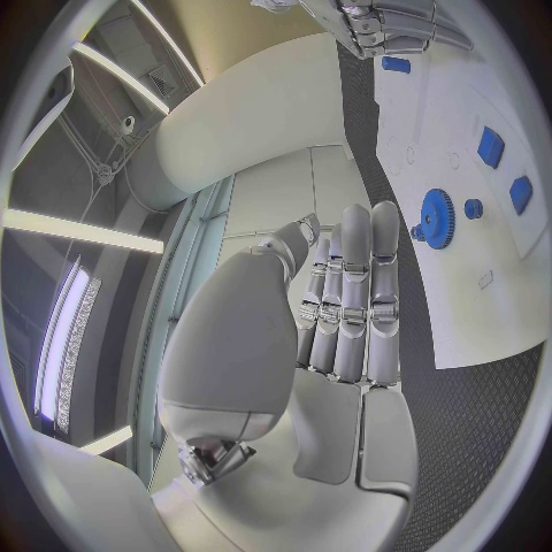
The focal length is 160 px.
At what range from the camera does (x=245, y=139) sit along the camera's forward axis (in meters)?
1.06

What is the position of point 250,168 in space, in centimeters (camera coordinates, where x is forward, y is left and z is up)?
(143.3, 29.8, 90.7)

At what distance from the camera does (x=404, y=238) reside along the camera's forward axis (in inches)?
9.36

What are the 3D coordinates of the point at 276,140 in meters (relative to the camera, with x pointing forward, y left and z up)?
(1.086, 0.020, 0.904)

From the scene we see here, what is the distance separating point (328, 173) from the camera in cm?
116.2

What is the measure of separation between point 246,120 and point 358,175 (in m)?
0.95

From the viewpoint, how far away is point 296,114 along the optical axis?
0.89m

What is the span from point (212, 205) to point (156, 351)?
5.437 ft

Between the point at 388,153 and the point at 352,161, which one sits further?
the point at 352,161

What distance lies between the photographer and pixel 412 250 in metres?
0.21

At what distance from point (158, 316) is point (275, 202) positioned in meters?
1.35

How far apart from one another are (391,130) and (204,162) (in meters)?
1.49

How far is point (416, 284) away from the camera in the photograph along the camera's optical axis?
0.671ft

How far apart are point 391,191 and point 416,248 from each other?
0.13 meters

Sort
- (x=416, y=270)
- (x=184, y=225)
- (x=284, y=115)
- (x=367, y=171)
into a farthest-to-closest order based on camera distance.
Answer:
(x=184, y=225) > (x=284, y=115) > (x=367, y=171) > (x=416, y=270)

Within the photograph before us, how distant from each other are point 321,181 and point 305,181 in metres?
0.14

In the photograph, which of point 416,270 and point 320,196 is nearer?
point 416,270

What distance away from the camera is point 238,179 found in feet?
4.70

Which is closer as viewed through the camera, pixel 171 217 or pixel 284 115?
pixel 284 115

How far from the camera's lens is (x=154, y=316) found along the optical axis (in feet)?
3.70

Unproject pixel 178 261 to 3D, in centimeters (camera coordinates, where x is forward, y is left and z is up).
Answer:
(149.5, 110.4, 14.5)

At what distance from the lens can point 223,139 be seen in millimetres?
1038

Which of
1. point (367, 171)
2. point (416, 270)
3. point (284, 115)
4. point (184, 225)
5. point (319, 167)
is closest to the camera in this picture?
point (416, 270)
